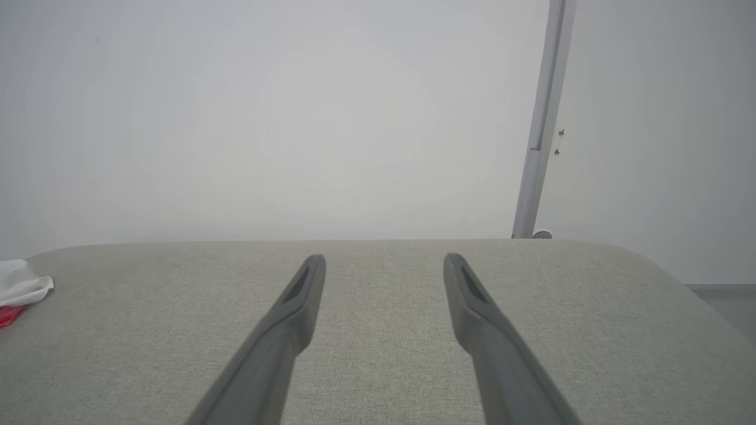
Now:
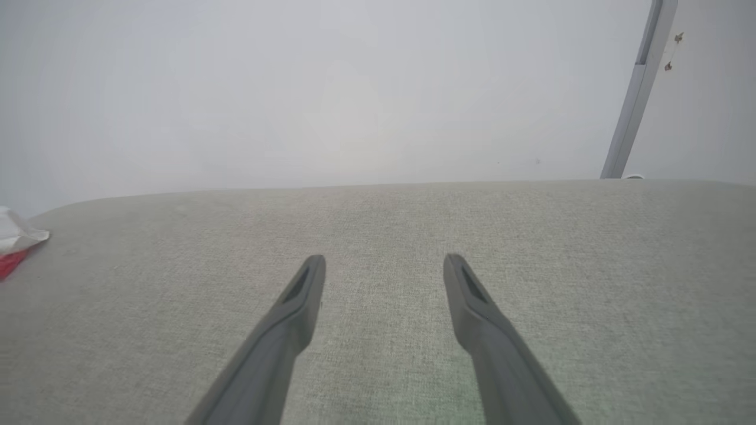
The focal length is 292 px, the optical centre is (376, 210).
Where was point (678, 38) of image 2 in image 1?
[561, 132]
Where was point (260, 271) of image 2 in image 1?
[244, 311]
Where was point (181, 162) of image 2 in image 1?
[168, 214]
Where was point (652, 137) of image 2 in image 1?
[551, 202]
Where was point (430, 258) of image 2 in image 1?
[367, 300]
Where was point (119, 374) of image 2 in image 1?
[142, 386]
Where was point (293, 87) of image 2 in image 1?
[273, 159]
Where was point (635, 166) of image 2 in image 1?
[542, 224]
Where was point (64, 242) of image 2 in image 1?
[69, 287]
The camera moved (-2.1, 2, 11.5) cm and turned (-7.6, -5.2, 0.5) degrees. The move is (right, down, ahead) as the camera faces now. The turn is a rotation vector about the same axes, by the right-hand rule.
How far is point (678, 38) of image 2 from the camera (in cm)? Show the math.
Match in image 1: (561, 132)
Lens distortion: too large to triangulate
Estimated depth ~ 37.3 cm
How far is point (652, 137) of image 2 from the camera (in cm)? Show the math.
Match in image 1: (551, 202)
Lens distortion: too large to triangulate
Estimated depth ~ 45.0 cm
